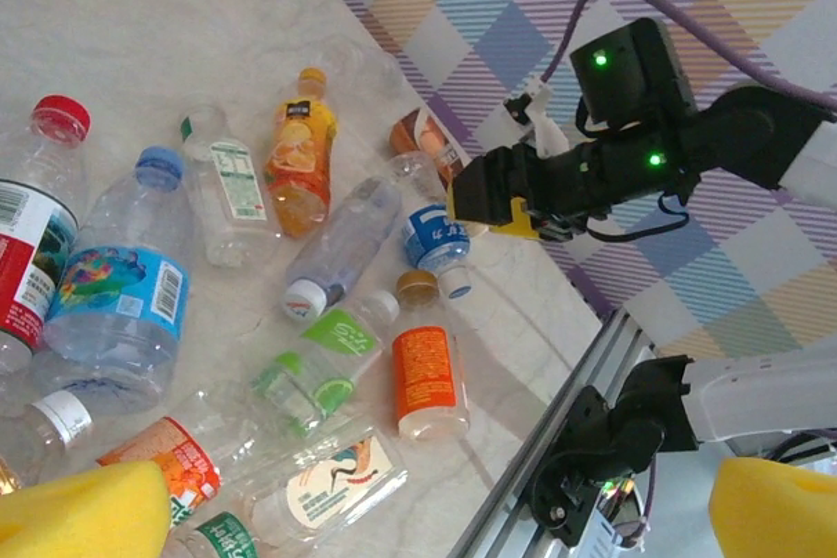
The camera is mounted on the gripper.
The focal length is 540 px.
Excluding the object nearer the left edge of the view, which one remains, the white cap at (305, 299) or the blue-labelled bottle at (112, 333)?
Answer:
the white cap
Project the centers of the white cap at (305, 299) and the blue-labelled bottle at (112, 333) onto the image's horizontal axis. Which end of the resulting interval, left or right, comes from the white cap at (305, 299)?
Answer:
right
If the gripper always grabs whichever remaining object is closest to the camera, would it grab the blue-labelled bottle at (112, 333) earlier than the brown cap at (419, 285)?
Answer:
yes
If the two objects were actually the same size, which would look bigger in the image, the blue-labelled bottle at (112, 333) or the brown cap at (419, 285)?
Answer:
the blue-labelled bottle
